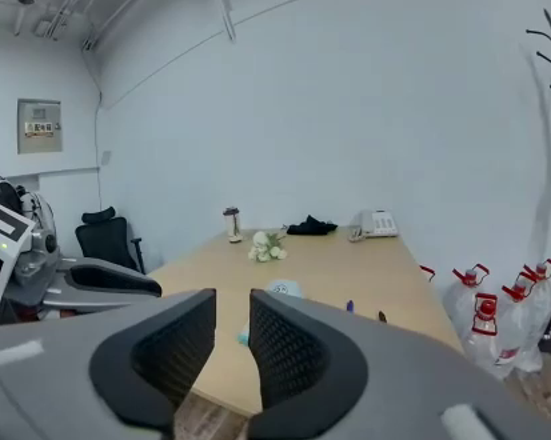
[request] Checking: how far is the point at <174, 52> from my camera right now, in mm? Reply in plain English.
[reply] In this image, the depth of the point at <174, 52> is roughly 1133 millimeters.
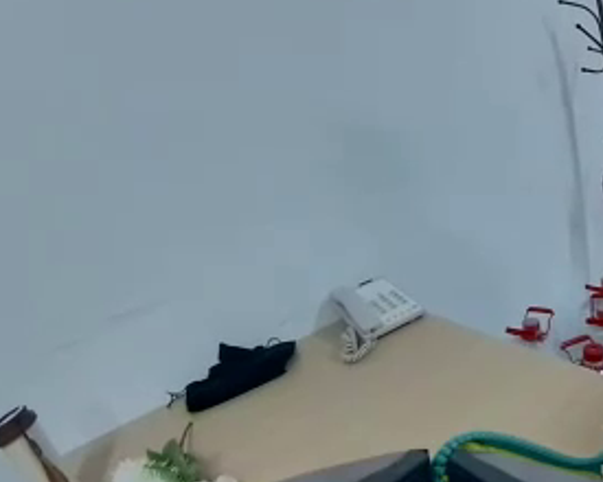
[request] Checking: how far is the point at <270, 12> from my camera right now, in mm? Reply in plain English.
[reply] In this image, the depth of the point at <270, 12> is roughly 800 millimeters.
